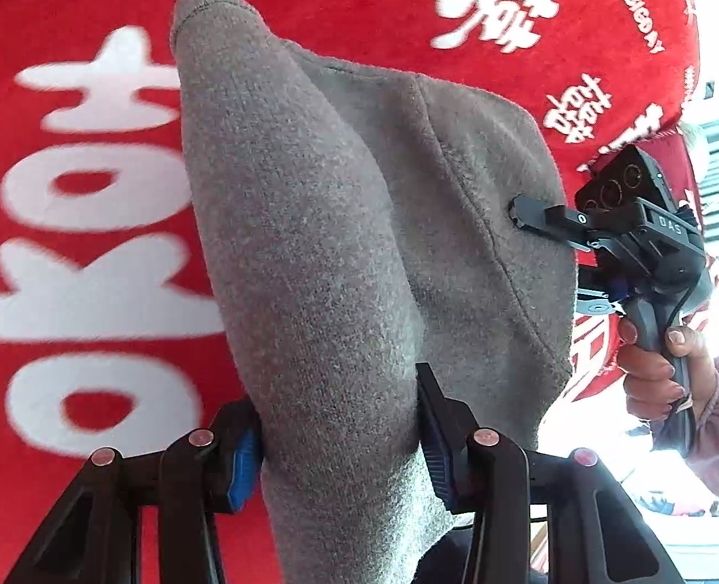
1. How far from the camera would you say the spot at pixel <323, 214> is? [millimeters] No need to be exact. Leave out the unit.
93
2. How far back is the spot at pixel <177, 349> relative to the spot at pixel <193, 79>, as seen by the camera? [millimeters] No need to be exact. Leave out the unit.
92
3. Tell me which of the spot at pixel <287, 69> and the spot at pixel <477, 453> sits nearer to the lens.
spot at pixel <477, 453>
4. The spot at pixel <232, 116> is how far from the camera? [millimeters] No need to be exact. Leave out the unit.
87
5. The spot at pixel <308, 531>: less than 220 mm from camera?
Yes.
6. How far apart, point to point, are the spot at pixel <177, 349> and the spot at pixel <193, 79>? [millimeters] No need to be exact. Leave out the unit.
148
